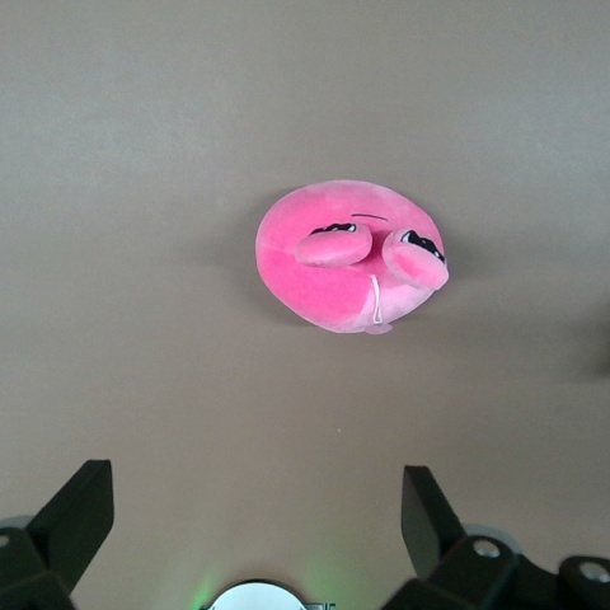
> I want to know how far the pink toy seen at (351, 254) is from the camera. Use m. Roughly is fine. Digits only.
0.38
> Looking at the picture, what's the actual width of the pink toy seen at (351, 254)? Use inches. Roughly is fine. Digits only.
6
